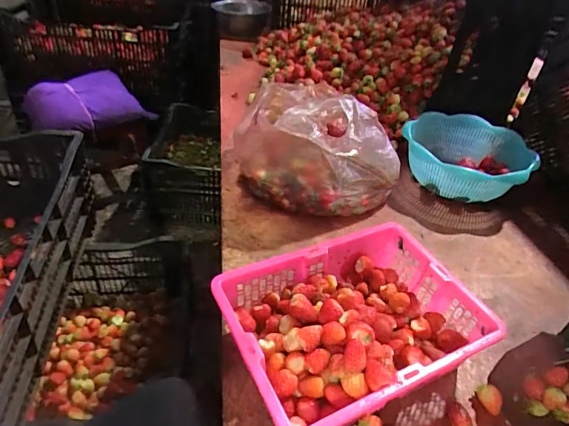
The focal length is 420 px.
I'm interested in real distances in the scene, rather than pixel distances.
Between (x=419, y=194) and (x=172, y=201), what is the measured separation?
71.2 cm

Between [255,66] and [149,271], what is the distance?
0.701 metres

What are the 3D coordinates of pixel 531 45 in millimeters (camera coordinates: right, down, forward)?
(615, -418, 1035)

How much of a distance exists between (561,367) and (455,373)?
12.1cm

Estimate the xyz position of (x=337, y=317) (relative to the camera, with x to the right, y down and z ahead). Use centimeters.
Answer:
(5.8, 11.4, 45.4)

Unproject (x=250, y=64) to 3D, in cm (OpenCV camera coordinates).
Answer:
(-10.4, -45.8, 128.0)

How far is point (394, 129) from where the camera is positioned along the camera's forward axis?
3.485 feet

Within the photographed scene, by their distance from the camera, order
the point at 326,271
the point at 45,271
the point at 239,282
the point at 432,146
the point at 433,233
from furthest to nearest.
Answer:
the point at 432,146 > the point at 433,233 > the point at 45,271 > the point at 326,271 > the point at 239,282

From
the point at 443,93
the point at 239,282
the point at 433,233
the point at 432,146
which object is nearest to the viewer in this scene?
the point at 239,282

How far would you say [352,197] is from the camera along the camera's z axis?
28.60 inches

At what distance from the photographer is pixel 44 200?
33.27 inches

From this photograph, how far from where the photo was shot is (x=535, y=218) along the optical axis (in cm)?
80.9

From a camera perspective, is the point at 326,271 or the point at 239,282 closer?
the point at 239,282

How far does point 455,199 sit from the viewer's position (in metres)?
0.815

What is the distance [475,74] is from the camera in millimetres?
1054

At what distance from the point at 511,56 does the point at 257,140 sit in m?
0.744

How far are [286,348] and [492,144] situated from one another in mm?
752

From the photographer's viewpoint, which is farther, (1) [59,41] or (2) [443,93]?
(1) [59,41]

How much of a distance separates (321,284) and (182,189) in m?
0.766

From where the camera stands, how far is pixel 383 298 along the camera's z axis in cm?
55.8

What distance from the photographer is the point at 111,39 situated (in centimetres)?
121.0

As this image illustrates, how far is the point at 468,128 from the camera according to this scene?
3.115 ft

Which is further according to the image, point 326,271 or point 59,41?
point 59,41
